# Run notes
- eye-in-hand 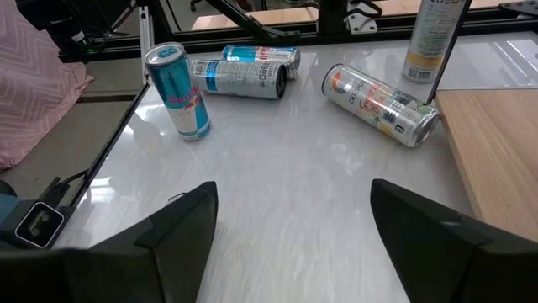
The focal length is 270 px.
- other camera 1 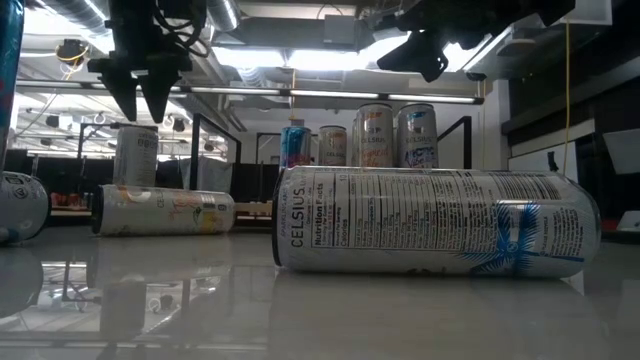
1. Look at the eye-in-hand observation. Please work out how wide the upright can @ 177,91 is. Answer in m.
0.050
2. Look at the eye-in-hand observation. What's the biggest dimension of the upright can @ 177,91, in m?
0.141
